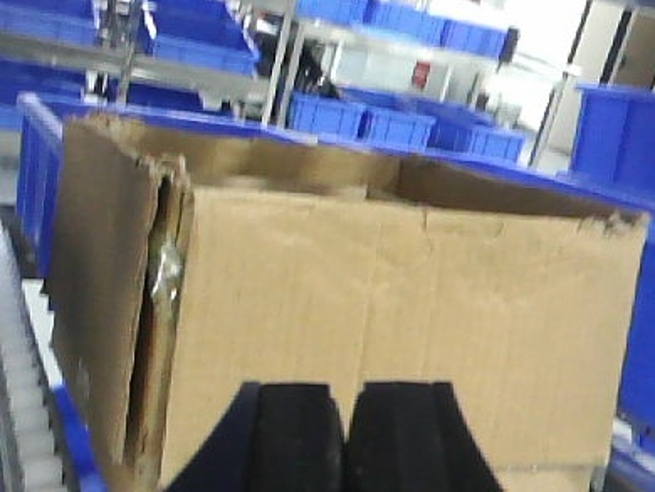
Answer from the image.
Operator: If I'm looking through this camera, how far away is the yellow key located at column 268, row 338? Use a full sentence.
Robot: I don't see any yellow key in this image.
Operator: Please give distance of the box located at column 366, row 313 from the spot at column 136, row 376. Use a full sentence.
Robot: The distance separating the box located at column 366, row 313 and the spot at column 136, row 376 is roughly 12.6 centimeters.
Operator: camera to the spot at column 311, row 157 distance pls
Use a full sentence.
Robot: The depth of the spot at column 311, row 157 is 78.4 centimeters.
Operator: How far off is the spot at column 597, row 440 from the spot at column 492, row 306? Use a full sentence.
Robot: In the real scene, the spot at column 492, row 306 and the spot at column 597, row 440 are separated by 14.7 centimeters, point to point.
